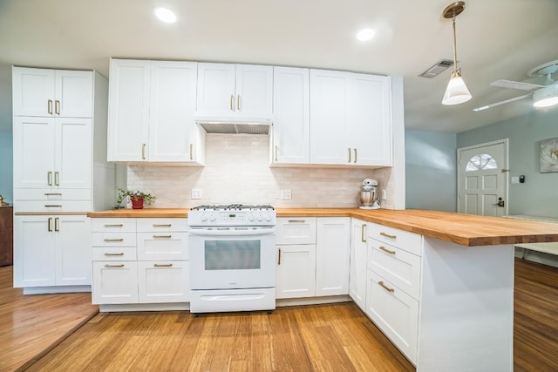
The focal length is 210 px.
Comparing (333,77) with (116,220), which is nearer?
(116,220)

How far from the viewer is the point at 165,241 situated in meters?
1.89

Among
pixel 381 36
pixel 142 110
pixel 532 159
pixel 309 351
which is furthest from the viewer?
pixel 532 159

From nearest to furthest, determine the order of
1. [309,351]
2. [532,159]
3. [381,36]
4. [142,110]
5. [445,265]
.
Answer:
[445,265] < [309,351] < [381,36] < [142,110] < [532,159]

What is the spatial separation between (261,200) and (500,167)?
461 centimetres

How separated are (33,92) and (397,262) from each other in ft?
12.3

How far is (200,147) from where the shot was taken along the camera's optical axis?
2.30 metres

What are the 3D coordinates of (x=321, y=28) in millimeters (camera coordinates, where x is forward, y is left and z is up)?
(1686, -340, 1268)

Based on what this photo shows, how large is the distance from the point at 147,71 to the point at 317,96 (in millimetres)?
1761

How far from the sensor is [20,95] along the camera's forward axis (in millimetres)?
2176

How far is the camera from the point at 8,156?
167 inches

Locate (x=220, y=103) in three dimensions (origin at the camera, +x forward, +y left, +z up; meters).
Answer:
(2.15, 0.60, 0.85)

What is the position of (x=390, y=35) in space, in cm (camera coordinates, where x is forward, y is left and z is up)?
(175, -93, 126)

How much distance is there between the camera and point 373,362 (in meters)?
1.38

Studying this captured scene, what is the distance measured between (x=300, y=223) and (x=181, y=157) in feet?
4.51

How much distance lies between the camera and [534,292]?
7.55 feet

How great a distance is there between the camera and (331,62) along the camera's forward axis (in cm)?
216

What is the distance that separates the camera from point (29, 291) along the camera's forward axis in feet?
7.27

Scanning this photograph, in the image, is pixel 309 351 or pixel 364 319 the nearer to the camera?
pixel 309 351

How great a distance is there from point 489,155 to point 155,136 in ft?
18.9

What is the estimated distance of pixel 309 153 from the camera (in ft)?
7.45

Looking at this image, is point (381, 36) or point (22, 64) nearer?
point (381, 36)

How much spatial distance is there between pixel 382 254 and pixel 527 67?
104 inches
